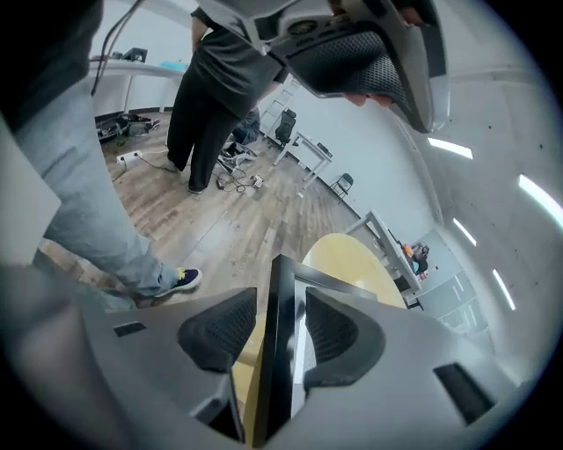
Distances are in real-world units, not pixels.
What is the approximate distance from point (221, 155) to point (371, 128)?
4008 mm

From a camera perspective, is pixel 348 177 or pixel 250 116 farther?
pixel 348 177

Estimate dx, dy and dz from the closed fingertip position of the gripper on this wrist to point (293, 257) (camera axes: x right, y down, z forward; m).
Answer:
(0.140, 0.274, 1.140)

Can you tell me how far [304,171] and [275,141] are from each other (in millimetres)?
1256

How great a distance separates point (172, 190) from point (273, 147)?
3151 mm

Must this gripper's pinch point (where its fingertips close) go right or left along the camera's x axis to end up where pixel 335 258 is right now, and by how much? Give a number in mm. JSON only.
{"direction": "right", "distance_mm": 100}

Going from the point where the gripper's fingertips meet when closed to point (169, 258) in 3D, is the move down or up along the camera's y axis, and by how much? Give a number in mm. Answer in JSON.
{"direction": "down", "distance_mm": 151}

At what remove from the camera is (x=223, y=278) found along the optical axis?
2.468 feet

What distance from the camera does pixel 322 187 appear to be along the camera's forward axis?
376.5 centimetres

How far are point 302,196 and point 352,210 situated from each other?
10.057 ft

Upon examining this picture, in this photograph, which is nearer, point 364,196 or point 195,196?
point 195,196

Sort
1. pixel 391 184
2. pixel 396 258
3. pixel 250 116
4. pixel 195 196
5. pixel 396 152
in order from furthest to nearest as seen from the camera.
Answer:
pixel 391 184, pixel 396 152, pixel 250 116, pixel 195 196, pixel 396 258

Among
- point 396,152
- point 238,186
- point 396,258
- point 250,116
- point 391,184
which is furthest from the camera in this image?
point 391,184

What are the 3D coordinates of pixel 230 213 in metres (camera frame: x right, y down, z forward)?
(-0.424, -0.084, 1.109)

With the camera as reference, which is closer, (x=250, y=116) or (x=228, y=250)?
(x=228, y=250)

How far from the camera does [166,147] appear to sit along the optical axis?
3.526 feet

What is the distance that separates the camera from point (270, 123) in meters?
3.297

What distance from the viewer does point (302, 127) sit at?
10.789ft

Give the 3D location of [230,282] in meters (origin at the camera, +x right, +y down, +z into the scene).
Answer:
(-0.302, 0.373, 0.766)

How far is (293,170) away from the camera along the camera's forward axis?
3.017 meters

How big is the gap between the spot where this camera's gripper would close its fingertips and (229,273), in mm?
804

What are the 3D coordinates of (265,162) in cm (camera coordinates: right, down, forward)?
(-25.8, -111.0, 230.8)

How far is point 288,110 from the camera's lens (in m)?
2.881

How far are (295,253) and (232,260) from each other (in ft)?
2.093

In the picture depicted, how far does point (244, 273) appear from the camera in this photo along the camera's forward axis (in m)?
0.861

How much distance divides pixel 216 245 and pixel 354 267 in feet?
2.791

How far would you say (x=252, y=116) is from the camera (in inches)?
67.05
